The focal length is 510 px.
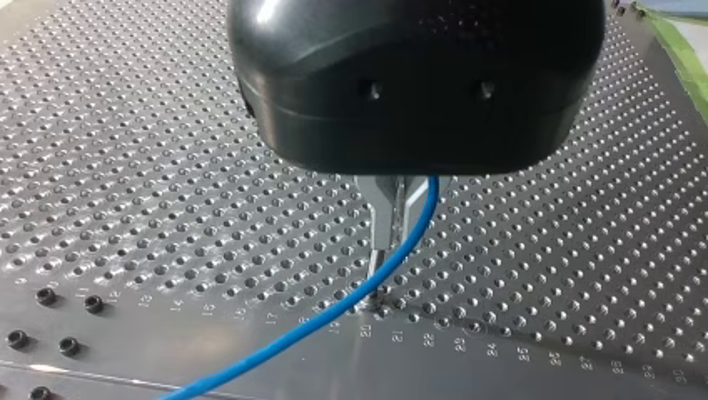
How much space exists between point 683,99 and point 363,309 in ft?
1.599

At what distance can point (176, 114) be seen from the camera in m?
0.465

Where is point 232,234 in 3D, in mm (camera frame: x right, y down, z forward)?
(-92, 13, 367)

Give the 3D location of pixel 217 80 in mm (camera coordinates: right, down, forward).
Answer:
(-143, -136, 511)

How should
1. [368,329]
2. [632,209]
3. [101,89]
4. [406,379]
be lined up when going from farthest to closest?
[101,89] → [632,209] → [368,329] → [406,379]

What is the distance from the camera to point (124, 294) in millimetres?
321

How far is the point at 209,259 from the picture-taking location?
34.9 cm

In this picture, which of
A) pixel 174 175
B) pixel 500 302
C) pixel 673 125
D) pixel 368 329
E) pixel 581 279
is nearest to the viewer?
pixel 368 329

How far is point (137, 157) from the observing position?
0.416 meters

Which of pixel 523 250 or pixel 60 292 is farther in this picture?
pixel 523 250

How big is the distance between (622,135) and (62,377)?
1.690 feet

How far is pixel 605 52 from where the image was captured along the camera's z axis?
2.140ft

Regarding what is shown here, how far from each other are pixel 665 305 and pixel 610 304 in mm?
42

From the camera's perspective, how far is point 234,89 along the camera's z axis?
50.3 centimetres

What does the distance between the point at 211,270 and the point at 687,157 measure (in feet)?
1.498

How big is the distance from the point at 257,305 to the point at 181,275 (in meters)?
0.057

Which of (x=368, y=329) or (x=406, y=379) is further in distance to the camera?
(x=368, y=329)

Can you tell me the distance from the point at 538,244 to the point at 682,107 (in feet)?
1.045

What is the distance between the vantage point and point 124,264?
33.9 cm

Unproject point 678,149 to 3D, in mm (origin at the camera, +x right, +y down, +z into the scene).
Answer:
(317, -66, 506)

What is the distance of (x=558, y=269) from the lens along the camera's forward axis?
374mm

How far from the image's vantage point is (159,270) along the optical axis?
338mm

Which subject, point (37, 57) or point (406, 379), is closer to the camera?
point (406, 379)
